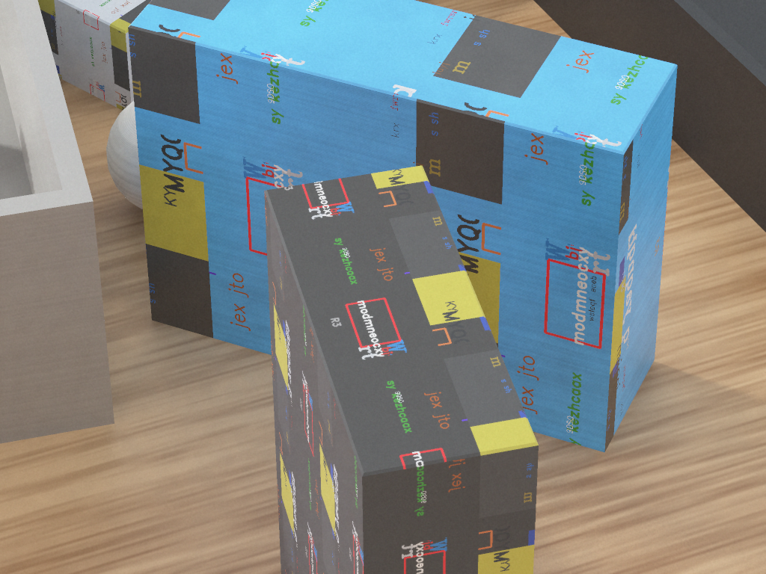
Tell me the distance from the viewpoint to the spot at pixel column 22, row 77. 120.8cm
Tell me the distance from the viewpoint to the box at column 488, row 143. 106.9cm
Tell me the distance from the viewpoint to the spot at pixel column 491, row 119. 106.2cm
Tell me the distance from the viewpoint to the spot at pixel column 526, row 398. 114.7cm
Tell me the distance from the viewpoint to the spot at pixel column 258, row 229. 115.0cm
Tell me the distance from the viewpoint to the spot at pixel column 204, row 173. 114.2cm
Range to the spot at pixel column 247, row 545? 111.0cm
